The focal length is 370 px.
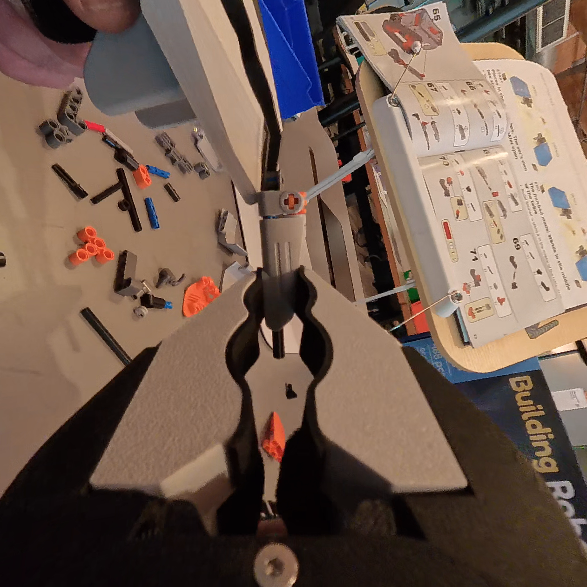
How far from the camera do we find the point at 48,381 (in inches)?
7.12

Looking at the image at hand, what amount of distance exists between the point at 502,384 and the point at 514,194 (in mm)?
195

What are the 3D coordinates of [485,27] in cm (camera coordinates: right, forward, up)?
(47.7, 99.1, 65.8)

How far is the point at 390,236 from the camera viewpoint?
2.091 m

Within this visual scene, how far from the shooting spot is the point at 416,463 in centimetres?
6.7

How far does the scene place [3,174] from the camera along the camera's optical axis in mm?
194

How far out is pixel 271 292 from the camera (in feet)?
0.429

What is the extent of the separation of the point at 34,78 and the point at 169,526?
7.87 inches

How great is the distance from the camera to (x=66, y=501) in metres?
0.058

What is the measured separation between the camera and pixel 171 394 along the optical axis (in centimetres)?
7.8

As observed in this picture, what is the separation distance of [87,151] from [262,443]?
258 mm

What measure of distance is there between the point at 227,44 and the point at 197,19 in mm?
11

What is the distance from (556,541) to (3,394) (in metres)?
0.201

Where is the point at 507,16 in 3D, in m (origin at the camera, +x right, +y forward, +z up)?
(0.522, 0.977, 0.675)

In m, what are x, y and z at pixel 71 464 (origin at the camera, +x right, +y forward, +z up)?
(-0.039, 0.063, -0.030)

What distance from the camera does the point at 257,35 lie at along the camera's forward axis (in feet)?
0.477

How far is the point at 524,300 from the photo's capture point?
0.377 m

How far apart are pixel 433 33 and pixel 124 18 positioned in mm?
417
